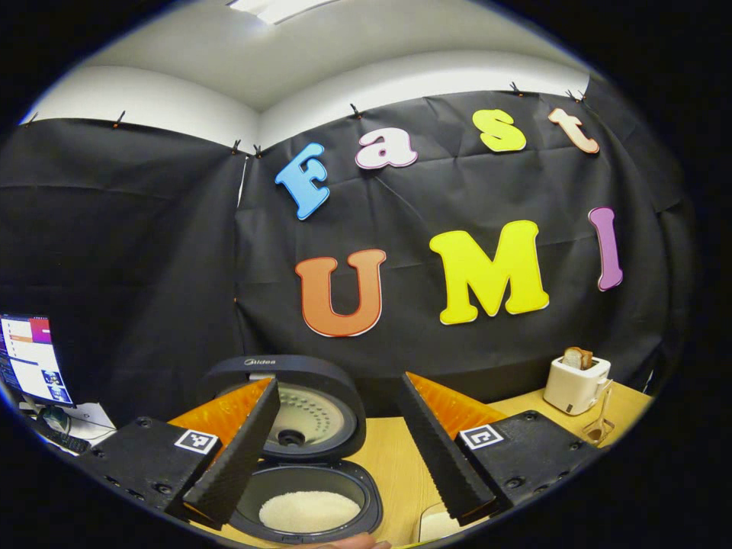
**distance from camera to point (502, 137) (centimetres)? Answer in a sentence.**
Its depth is about 57 cm.

**From the camera's point of view, is point (284, 218) or point (388, 229) farther away? Answer in a sentence.**
The farther one is point (284, 218).

**What's the distance from my viewpoint to point (427, 279) (centimetres)? Answer in a sentence.**
It's roughly 65 cm from the lens.

**Quick check: how far is point (284, 218) from point (388, 229) (centimetres)? Tell me briefly.**
About 40 cm apart.

**camera to point (357, 414) distance pls
Use centimetres. Answer in a sentence.**
Its depth is about 24 cm.

**Let me know the depth of point (194, 388). Use centimetres. Tell me briefly.**
Around 58 cm.

**Could you estimate how far point (546, 280) is from the camera (centimetres)? Tell me briefly.**
53 cm.

